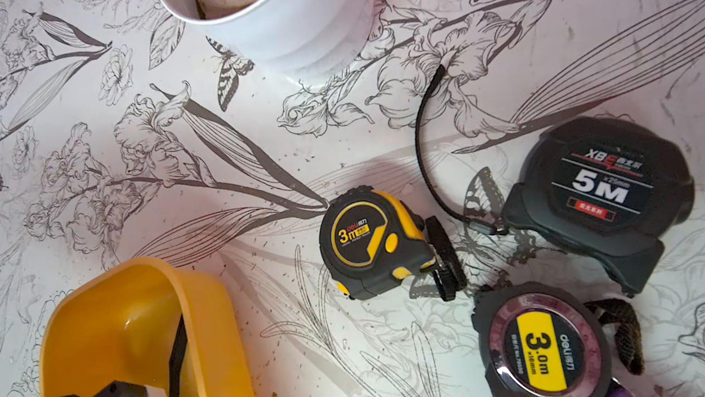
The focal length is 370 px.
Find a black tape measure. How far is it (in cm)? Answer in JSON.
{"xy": [379, 245], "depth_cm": 22.3}
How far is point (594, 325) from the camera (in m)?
0.178
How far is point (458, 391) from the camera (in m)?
0.228
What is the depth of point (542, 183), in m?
0.190
